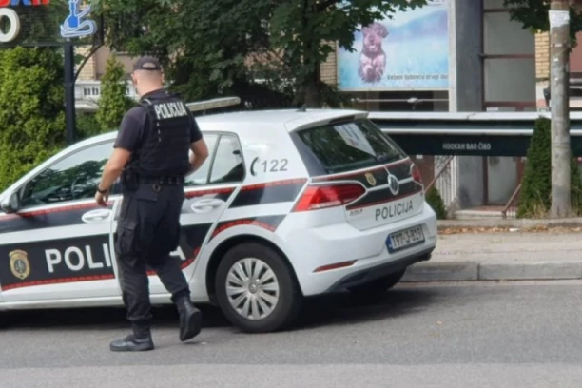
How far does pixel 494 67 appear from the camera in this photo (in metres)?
21.8

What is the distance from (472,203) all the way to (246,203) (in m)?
12.2

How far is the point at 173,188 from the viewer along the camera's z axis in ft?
29.9

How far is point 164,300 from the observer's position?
978 cm

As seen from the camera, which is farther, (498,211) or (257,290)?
(498,211)

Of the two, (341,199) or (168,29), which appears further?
(168,29)

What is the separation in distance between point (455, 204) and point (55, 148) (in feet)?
22.0

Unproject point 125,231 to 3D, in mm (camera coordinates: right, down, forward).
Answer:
(-1080, 244, 9094)

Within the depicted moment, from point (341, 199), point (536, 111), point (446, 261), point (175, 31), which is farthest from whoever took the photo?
point (536, 111)

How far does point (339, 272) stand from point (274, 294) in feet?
1.55

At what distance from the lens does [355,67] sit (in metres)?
22.2

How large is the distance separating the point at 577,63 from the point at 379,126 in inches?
168

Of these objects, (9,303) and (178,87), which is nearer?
(9,303)

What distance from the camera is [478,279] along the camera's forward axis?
37.1 ft

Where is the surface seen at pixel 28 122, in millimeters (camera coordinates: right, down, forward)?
(-3143, -858, 16703)

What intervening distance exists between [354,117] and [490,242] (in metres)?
3.13

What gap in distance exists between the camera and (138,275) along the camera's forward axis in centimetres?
921

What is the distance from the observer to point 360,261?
950 centimetres

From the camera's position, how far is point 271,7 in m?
14.3

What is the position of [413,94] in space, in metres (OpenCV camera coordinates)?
(1.92, -1.56, 21.94)

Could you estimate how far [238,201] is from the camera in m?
9.59

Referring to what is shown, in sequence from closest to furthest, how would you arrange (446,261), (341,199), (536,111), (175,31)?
(341,199) < (446,261) < (175,31) < (536,111)

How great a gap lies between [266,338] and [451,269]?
2447mm
